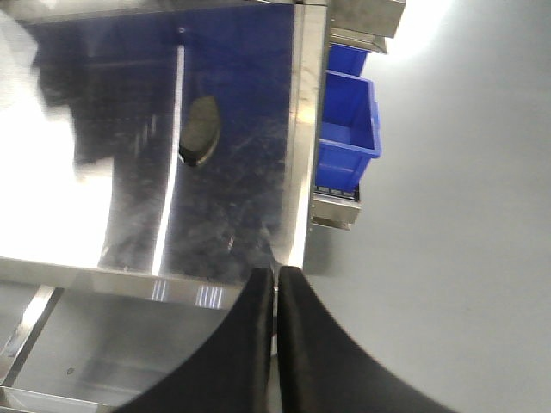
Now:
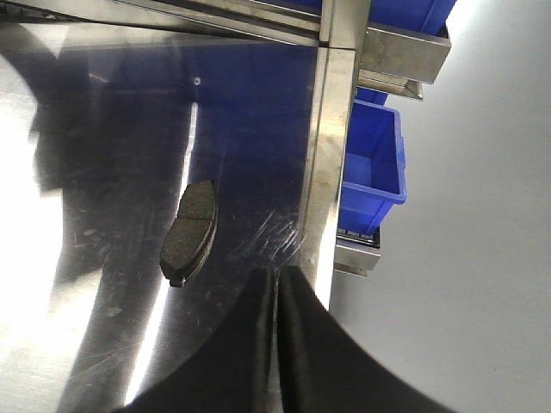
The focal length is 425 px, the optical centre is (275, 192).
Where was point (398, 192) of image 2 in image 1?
[373, 148]
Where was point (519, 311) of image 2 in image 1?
[487, 257]
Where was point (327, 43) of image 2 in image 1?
[302, 1]
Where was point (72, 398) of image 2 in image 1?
[123, 232]
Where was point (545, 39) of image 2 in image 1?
[508, 20]
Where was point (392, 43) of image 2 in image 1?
[357, 2]
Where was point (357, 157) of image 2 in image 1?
[337, 126]
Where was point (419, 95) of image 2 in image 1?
[385, 49]
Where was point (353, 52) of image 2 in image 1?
[325, 8]
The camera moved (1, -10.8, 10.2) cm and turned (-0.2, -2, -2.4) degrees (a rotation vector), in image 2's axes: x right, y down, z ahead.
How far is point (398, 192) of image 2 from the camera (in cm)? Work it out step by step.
In image 1: (373, 148)
Lens distortion: small
With the camera's turn undone = (373, 148) rotated by (0.2, 2, 2.4) degrees = (391, 151)
Shift in y = 151 - 192 = -41 px
Pixels from centre = 151 - 192 = -41 px
Depth = (focal length * move down - pixels from centre * move ahead) / shift = (425 * (-10.8) - (-41) * 10.2) / (-41) = (-4590 - (-418.2)) / (-41) = -4171.8 / (-41) = 101.8 cm
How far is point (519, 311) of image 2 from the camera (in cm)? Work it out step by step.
In image 1: (487, 257)
Lens distortion: small
With the camera's turn undone = (487, 257) rotated by (0.2, 2, 2.4) degrees = (503, 266)
Shift in y = 266 - 311 = -45 px
Pixels from centre = 266 - 192 = 74 px
Depth = (focal length * move down - pixels from centre * move ahead) / shift = (425 * (-10.8) - 74 * 10.2) / (-45) = (-4590 - 754.8) / (-45) = -5344.8 / (-45) = 118.8 cm
